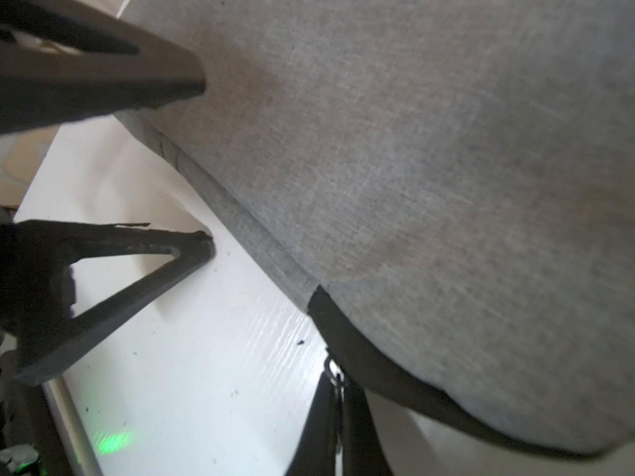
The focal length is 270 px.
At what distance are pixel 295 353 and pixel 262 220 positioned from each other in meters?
0.061

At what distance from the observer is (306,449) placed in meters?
0.063

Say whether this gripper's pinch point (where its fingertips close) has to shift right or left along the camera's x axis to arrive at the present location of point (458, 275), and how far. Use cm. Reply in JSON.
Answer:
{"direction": "right", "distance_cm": 3.0}

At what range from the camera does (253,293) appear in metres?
0.137

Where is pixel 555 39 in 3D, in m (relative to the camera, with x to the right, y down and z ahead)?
(0.058, -0.045, 0.063)

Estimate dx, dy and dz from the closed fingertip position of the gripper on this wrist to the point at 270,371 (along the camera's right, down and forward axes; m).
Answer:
(-0.026, 0.008, 0.030)

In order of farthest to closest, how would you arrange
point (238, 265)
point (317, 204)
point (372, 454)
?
1. point (238, 265)
2. point (317, 204)
3. point (372, 454)

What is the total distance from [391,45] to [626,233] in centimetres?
7.4

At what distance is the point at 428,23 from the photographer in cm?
7.9

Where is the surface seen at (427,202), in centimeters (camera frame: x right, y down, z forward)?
(2.9, -0.9, 6.9)

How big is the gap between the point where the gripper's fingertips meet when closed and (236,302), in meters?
0.067

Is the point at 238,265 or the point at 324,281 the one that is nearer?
the point at 324,281

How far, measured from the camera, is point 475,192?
6.5cm

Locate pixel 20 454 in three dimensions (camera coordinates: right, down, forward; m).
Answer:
(-0.178, 0.121, 0.167)

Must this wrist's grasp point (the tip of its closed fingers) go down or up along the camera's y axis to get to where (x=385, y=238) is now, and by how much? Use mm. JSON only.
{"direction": "up", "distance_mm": 50}

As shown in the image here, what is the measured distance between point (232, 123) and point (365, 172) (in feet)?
0.202

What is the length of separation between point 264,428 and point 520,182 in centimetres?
13.1

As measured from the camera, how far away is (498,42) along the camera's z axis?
0.068m

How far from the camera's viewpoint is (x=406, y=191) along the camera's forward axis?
0.234 feet

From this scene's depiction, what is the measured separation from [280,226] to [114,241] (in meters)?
0.101

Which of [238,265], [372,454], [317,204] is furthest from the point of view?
[238,265]

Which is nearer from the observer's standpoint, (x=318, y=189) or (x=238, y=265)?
(x=318, y=189)

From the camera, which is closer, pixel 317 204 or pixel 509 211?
pixel 509 211

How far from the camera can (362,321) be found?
3.02 inches

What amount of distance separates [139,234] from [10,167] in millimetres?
327

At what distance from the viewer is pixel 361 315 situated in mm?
77

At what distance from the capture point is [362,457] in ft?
0.199
